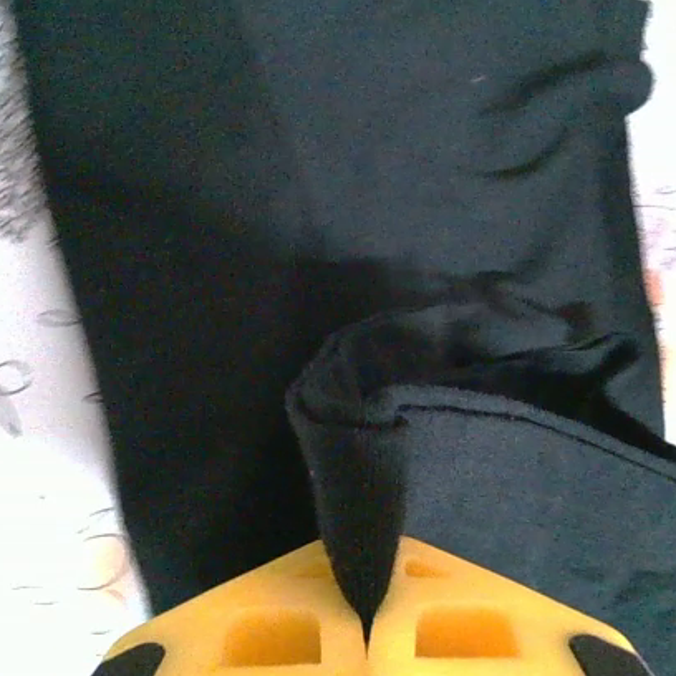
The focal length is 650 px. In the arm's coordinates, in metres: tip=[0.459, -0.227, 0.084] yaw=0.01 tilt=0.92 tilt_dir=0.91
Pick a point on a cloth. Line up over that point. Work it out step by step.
Cloth: at (302, 133)
Spot straight below the gripper: (194, 542)
Error right in the image ≈ 0.023 m
Error up in the image ≈ 0.102 m
Image right, in the arm's axes = (cos(yaw), sin(yaw)) = (cos(0.01), sin(0.01)) = (1.000, 0.010)
Image up, in the arm's axes = (-sin(yaw), cos(yaw)) = (-0.010, 1.000)
Move = error right * image right + error up * image up = 0.023 * (1.000, 0.010) + 0.102 * (-0.010, 1.000) = (0.022, 0.102) m
Target = tip + move = (0.459, -0.227) + (0.022, 0.102) = (0.481, -0.125) m
Length of the move = sqrt(0.022^2 + 0.102^2) = 0.104 m
Lined up already (within 0.02 m)? 0.104 >= 0.02, so no
